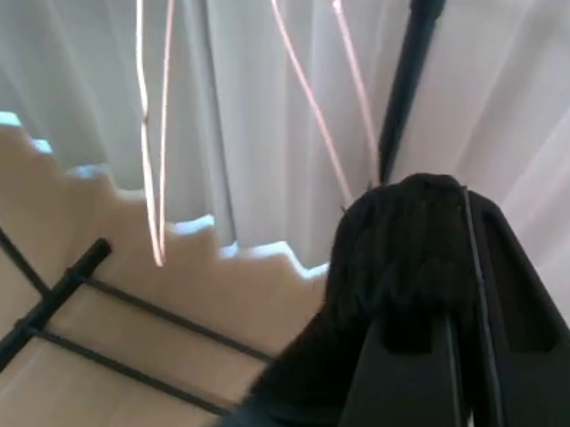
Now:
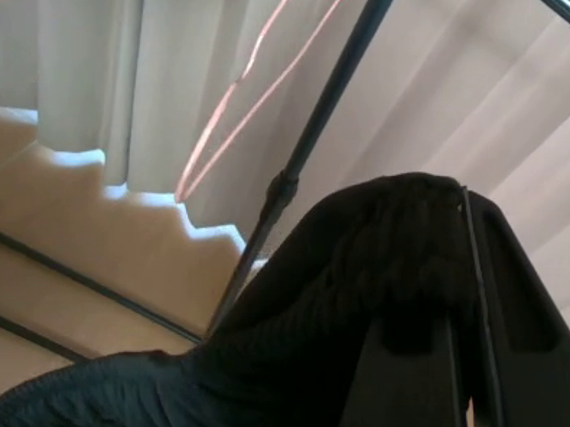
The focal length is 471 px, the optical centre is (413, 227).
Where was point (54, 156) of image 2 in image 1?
[174, 228]
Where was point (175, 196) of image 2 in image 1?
[281, 243]
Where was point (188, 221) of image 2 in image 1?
[298, 264]
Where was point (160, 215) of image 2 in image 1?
[272, 264]
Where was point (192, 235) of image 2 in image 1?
[305, 276]
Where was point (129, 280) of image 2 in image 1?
[252, 330]
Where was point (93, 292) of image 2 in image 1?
[222, 345]
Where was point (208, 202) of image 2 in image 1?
[310, 245]
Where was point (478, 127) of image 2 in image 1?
out of view
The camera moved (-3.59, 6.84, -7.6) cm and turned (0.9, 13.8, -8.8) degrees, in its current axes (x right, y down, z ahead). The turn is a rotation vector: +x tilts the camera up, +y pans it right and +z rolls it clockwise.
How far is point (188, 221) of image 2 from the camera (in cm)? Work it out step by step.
Same point in image 1: (298, 264)
Lens distortion: small
Corrected for the turn = (298, 264) rotated by (-0.9, -13.8, 8.8) degrees = (162, 246)
Parallax in x = 162 - 188 = -26 px
Pixels from centre = 162 - 413 = -251 px
Depth = (focal length × move right - pixels from centre × move ahead) / parallax = (471 × (-3.59) - (-251) × (-7.6)) / (-26) = (-1690.89 - 1907.6) / (-26) = -3598.49 / (-26) = 138.4 cm
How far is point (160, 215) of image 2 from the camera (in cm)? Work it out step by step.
Same point in image 1: (272, 264)
Lens distortion: small
Corrected for the turn = (272, 264) rotated by (-0.9, -13.8, 8.8) degrees = (131, 242)
Parallax in x = 131 - 160 = -29 px
Pixels from centre = 131 - 413 = -282 px
Depth = (focal length × move right - pixels from centre × move ahead) / parallax = (471 × (-3.59) - (-282) × (-7.6)) / (-29) = (-1690.89 - 2143.2) / (-29) = -3834.09 / (-29) = 132.2 cm
